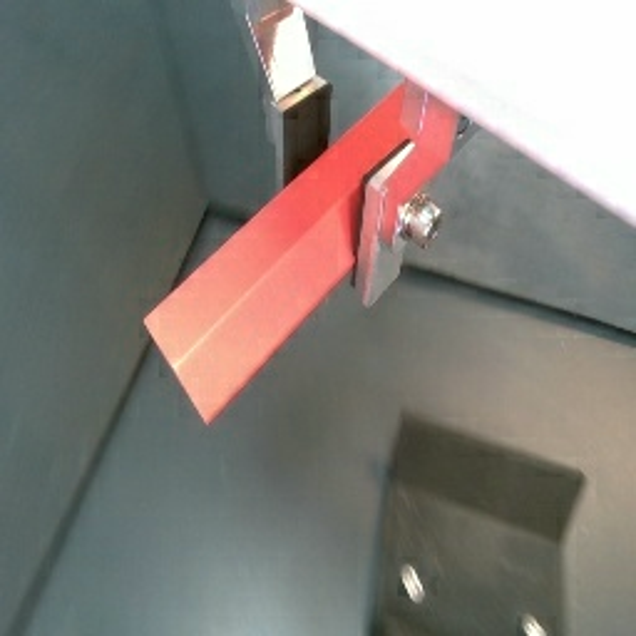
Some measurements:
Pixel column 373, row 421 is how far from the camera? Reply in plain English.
Pixel column 373, row 421 sits 29.9 centimeters from the camera.
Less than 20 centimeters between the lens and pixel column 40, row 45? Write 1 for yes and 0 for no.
0
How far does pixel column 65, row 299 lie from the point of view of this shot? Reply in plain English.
Seen from the camera, pixel column 65, row 299 lies at a depth of 27.3 centimeters.
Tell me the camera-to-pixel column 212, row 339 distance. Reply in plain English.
Pixel column 212, row 339 sits 11.4 centimeters from the camera.
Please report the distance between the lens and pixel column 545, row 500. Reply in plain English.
Pixel column 545, row 500 lies at roughly 25.4 centimeters from the camera.
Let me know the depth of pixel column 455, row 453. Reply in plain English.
Along the camera's viewing axis, pixel column 455, row 453 is 26.0 centimeters out.
